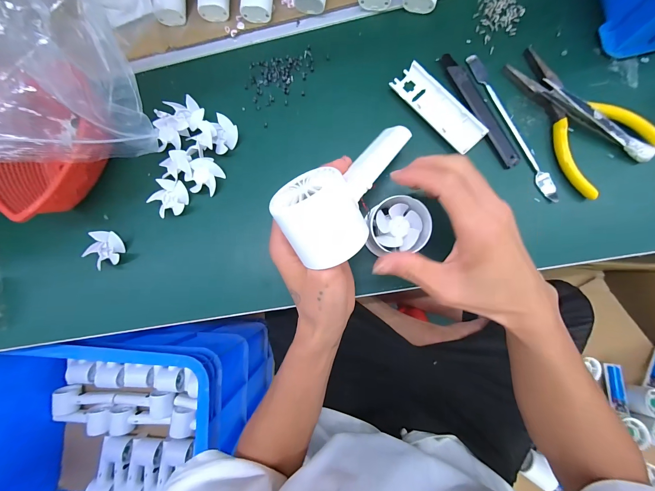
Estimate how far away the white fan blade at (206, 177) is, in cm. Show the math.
Edges: (210, 157), (210, 196)
Actual size parallel to the image plane ≈ 4.3 cm
Apparent size = 196 - 157 = 39 px
Focal length ≈ 280 px
Depth = focal length * actual size / apparent size = 280 * 4.3 / 39 = 30.9 cm
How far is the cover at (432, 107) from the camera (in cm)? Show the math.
Edges: (403, 70), (477, 143)
Actual size parallel to the image plane ≈ 10.4 cm
Apparent size = sqrt((477 - 403)^2 + (143 - 70)^2) = 104 px
Depth = focal length * actual size / apparent size = 280 * 10.4 / 104 = 28.0 cm
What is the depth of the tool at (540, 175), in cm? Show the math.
Edges: (471, 55), (556, 202)
Actual size parallel to the image plane ≈ 16.8 cm
Apparent size = sqrt((556 - 471)^2 + (202 - 55)^2) = 170 px
Depth = focal length * actual size / apparent size = 280 * 16.8 / 170 = 27.7 cm
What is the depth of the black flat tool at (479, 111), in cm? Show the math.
Edges: (444, 53), (515, 166)
Actual size parallel to the image plane ≈ 13.2 cm
Apparent size = sqrt((515 - 444)^2 + (166 - 53)^2) = 133 px
Depth = focal length * actual size / apparent size = 280 * 13.2 / 133 = 27.8 cm
